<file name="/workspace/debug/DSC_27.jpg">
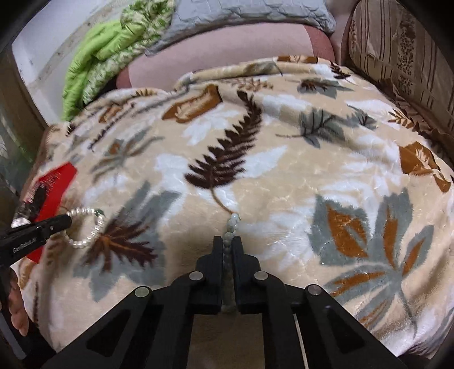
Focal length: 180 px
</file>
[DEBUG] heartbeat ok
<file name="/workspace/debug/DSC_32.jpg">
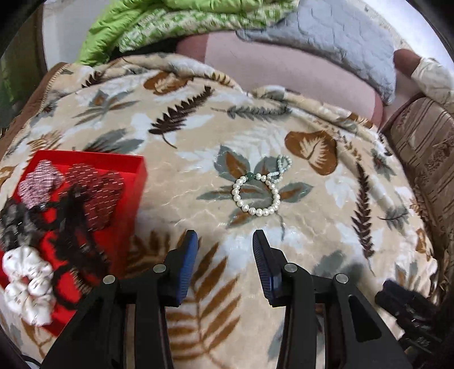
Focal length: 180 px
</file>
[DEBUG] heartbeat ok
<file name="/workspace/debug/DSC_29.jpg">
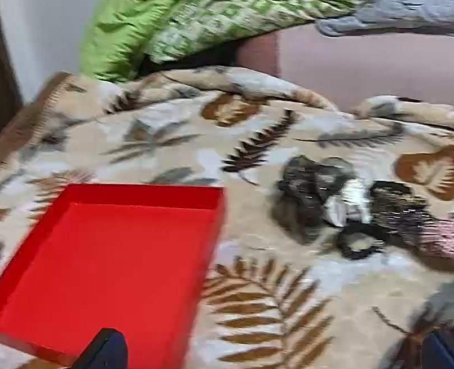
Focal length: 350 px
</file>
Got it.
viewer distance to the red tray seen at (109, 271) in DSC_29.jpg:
35.8 centimeters.
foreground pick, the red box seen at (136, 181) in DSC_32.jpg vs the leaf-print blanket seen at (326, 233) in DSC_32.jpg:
The red box.
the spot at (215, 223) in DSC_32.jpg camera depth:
19.9 centimeters.
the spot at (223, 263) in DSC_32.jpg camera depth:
17.5 centimeters.
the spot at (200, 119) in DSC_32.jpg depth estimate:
30.4 centimeters.
